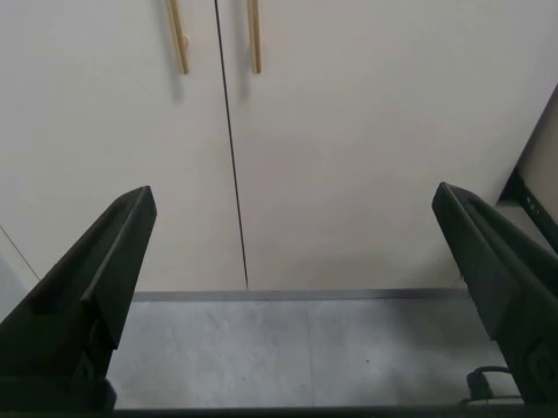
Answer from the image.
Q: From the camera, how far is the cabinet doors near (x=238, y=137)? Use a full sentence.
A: The camera is separated from the cabinet doors near (x=238, y=137) by 48.3 cm.
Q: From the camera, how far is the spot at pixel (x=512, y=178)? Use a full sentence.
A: The camera is separated from the spot at pixel (x=512, y=178) by 58.1 cm.
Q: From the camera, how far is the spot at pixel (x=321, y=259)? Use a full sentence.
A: The camera is separated from the spot at pixel (x=321, y=259) by 65.7 cm.
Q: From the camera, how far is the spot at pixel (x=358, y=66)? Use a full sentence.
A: The camera is separated from the spot at pixel (x=358, y=66) by 42.6 cm.
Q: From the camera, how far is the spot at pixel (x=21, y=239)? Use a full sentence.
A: The camera is separated from the spot at pixel (x=21, y=239) by 59.5 cm.
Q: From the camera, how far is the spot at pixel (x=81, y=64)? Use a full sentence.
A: The camera is separated from the spot at pixel (x=81, y=64) by 40.9 cm.
